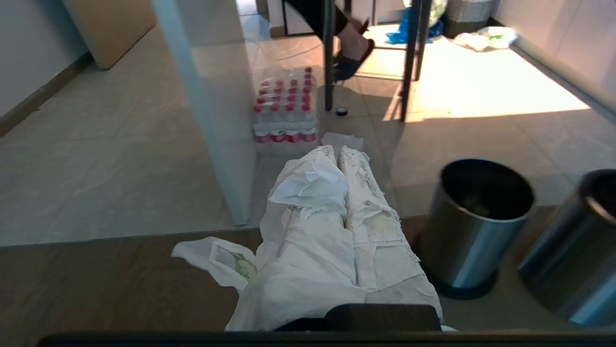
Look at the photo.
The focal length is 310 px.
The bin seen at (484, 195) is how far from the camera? 30.6 inches
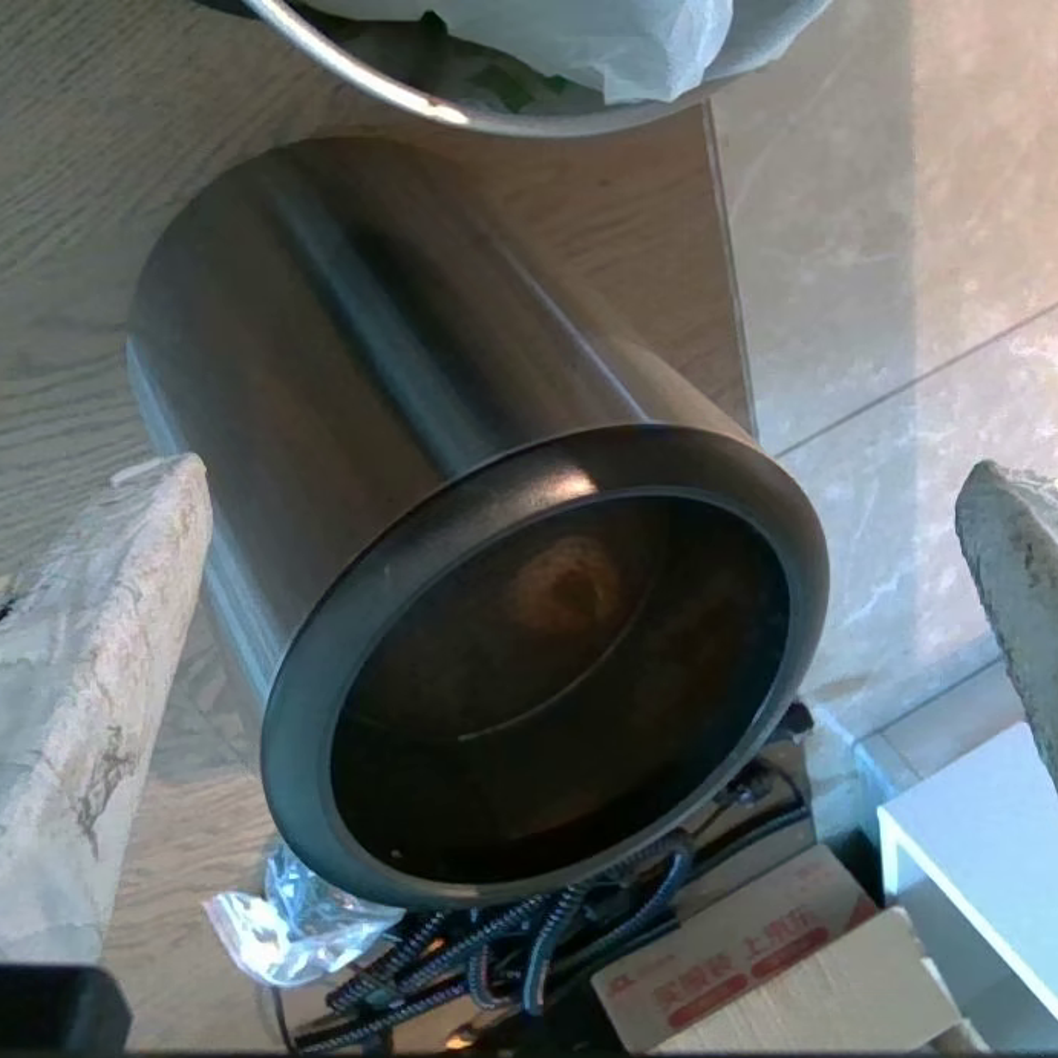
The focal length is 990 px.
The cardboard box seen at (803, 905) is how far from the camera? 40.1 inches
